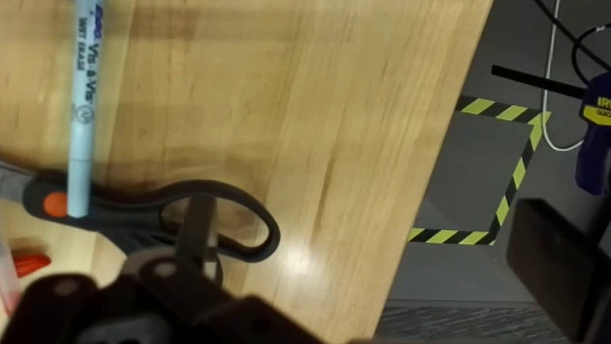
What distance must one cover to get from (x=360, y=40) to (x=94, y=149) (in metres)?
0.132

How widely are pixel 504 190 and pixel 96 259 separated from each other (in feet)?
6.096

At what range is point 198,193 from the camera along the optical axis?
23.9 cm

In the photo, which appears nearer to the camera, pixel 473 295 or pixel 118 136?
pixel 118 136

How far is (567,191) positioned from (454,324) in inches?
25.81

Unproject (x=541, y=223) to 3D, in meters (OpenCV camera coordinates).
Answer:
(0.063, 0.014, 0.149)

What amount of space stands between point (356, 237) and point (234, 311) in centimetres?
21.7

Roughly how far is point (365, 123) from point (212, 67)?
0.087 meters

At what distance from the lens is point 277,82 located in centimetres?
25.0

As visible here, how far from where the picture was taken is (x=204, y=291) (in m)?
0.106

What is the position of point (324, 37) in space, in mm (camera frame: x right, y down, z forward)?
(8, -63, 250)

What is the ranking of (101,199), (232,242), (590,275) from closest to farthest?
(590,275)
(101,199)
(232,242)

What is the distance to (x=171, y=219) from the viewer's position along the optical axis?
24.9 cm

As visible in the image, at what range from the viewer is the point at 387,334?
1.995m

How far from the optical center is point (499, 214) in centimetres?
197.0

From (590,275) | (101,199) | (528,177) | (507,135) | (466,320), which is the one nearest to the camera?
(590,275)

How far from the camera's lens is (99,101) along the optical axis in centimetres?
21.9

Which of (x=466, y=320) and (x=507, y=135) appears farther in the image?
(x=466, y=320)

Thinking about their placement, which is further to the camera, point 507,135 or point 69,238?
point 507,135

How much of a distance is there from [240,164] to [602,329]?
184 mm

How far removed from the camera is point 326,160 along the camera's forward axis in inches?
10.90

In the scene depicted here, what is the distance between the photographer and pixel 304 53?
249 millimetres

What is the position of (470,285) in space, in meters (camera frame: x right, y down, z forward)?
(0.606, 0.418, 2.057)
